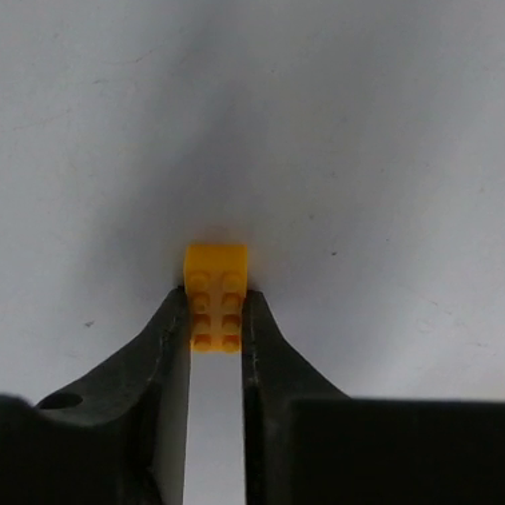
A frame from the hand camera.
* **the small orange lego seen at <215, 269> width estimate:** 15 millimeters
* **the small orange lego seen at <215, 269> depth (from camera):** 135 millimeters
